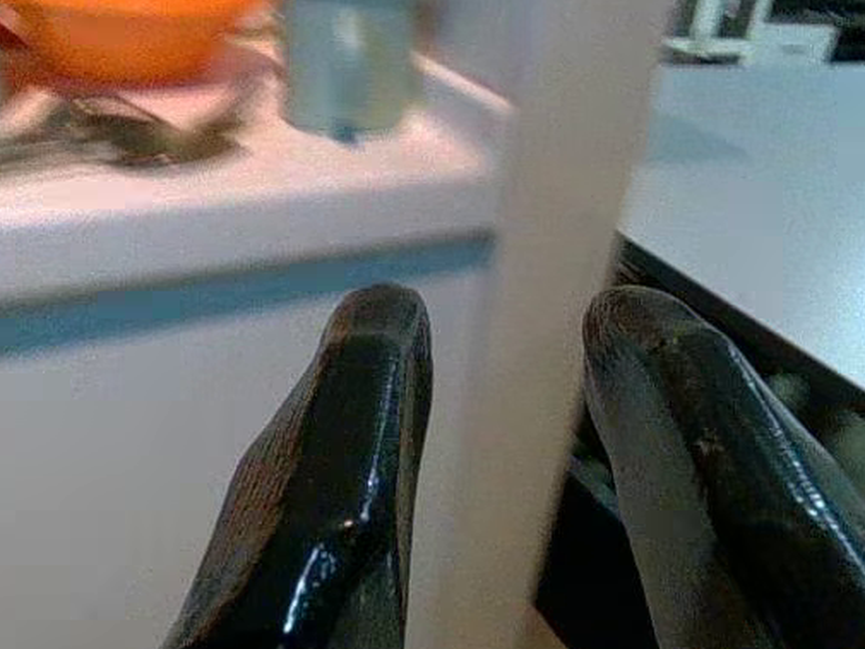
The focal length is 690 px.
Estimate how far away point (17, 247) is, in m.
0.273
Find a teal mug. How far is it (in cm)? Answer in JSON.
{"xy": [348, 24], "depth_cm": 35.7}
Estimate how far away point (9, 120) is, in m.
0.357
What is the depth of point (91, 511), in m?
0.366
